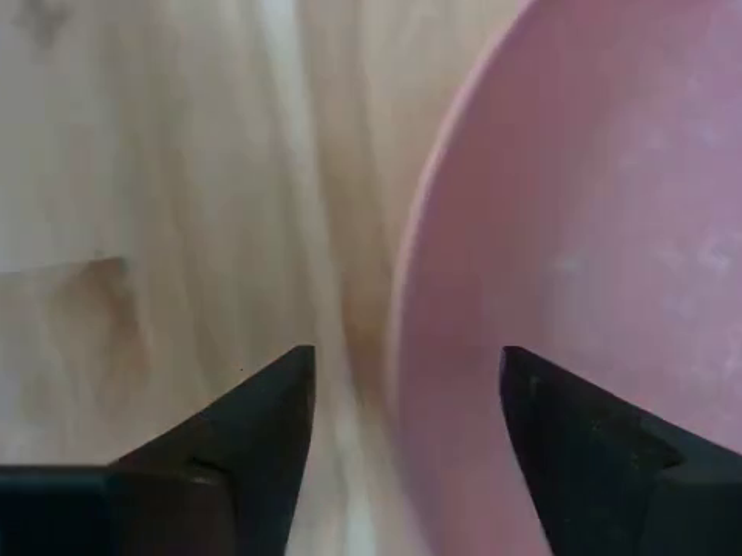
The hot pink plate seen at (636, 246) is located 7 centimeters from the end effector's fingertips.
